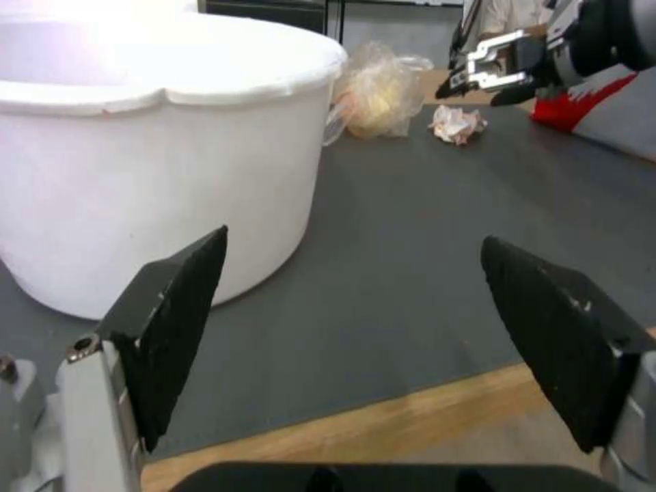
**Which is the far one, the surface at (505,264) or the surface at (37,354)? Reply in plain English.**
Probably the surface at (37,354).

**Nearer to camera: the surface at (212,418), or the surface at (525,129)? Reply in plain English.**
The surface at (212,418), it seems.

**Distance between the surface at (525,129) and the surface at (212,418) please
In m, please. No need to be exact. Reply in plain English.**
They're about 0.53 m apart.

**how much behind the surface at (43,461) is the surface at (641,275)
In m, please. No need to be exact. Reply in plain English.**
It's 0.18 m deeper.

